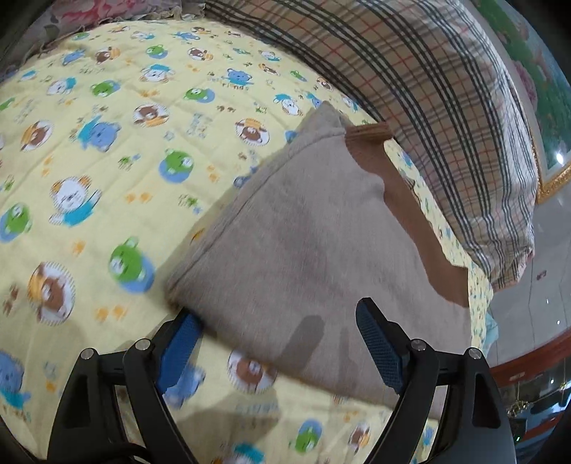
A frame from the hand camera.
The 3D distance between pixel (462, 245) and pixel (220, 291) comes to 65.0 cm.
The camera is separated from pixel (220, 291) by 10.5 cm.
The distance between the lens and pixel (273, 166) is 14.5 cm.
